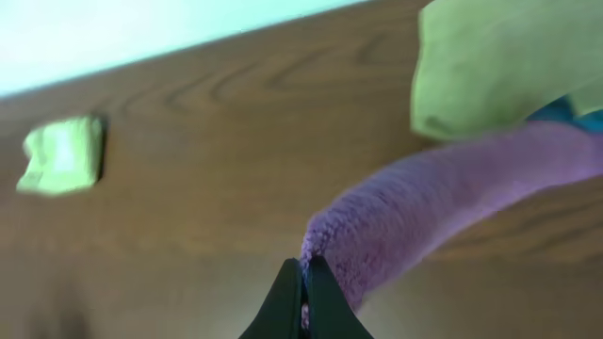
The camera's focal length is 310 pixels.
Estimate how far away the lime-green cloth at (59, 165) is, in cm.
59.1
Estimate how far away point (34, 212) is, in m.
0.584
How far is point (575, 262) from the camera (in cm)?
27.9
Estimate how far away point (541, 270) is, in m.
0.286
